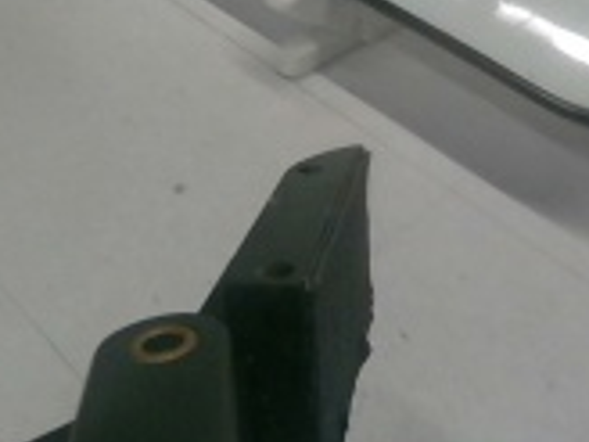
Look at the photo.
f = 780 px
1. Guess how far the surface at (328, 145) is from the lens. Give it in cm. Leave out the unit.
21.3
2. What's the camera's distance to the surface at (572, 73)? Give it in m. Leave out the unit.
0.170
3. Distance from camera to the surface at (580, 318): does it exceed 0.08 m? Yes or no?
Yes
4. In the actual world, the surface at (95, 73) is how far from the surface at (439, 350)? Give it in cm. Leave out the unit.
13.7
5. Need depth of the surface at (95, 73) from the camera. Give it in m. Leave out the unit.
0.244
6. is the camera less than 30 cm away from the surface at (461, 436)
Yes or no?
Yes
